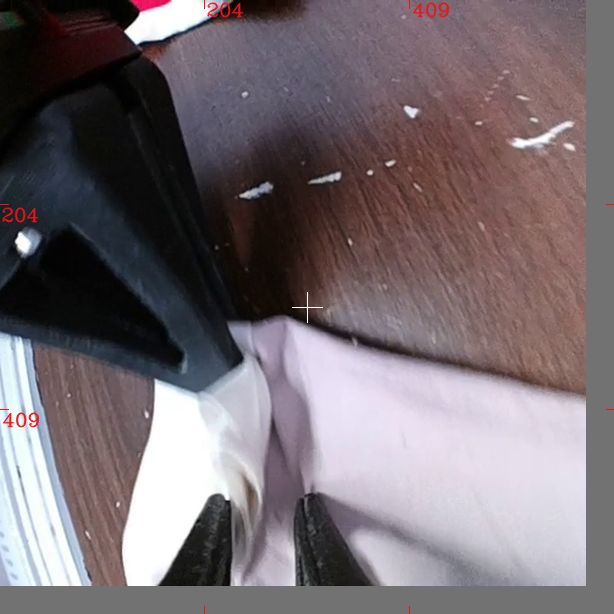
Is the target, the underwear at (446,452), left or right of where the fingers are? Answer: Right.
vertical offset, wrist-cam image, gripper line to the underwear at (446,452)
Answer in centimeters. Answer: Up: 2.1 cm.
